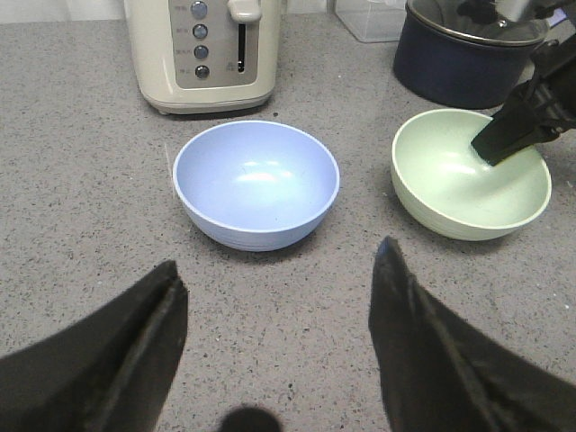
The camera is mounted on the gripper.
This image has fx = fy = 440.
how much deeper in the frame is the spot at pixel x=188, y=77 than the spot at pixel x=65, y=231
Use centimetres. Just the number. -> 7.8
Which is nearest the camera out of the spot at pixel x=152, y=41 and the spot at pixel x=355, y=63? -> spot at pixel x=152, y=41
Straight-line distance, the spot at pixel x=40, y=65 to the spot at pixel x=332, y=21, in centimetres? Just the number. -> 42.3
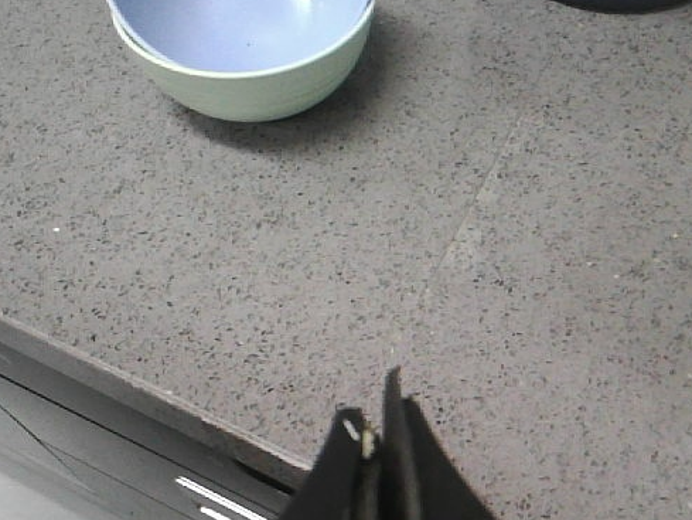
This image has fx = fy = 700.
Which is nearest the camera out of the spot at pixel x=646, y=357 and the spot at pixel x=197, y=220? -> spot at pixel x=646, y=357
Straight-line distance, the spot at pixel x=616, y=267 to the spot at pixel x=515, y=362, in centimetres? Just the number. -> 7.2
